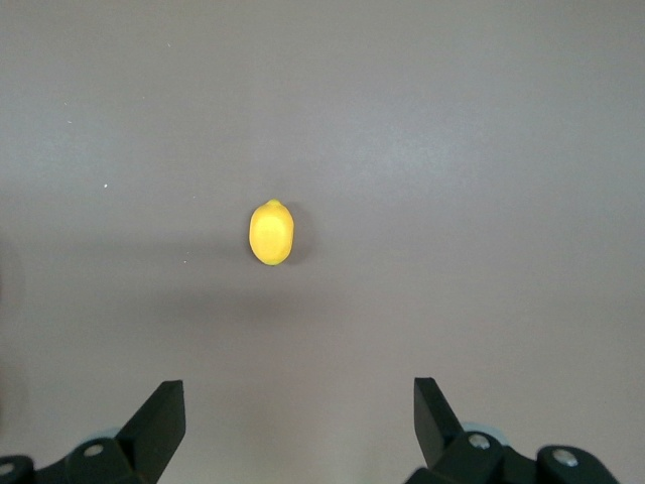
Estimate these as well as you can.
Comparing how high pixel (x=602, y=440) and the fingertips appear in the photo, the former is lower.
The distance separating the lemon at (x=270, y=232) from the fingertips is 38.0 centimetres.
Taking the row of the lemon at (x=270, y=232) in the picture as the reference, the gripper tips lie below it.
